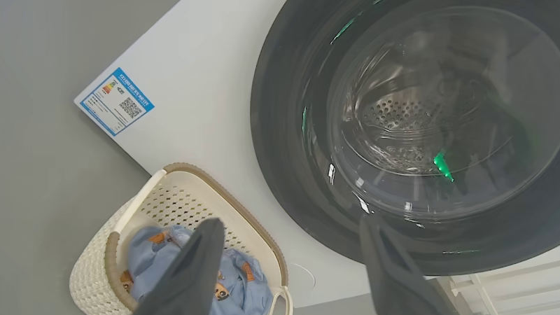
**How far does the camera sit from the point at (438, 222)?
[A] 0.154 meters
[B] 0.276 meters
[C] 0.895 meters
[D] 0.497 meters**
D

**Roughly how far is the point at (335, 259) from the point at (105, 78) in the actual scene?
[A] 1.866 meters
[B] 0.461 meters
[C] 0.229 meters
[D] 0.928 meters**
B

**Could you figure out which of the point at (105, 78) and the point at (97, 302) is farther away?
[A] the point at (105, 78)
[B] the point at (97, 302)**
A

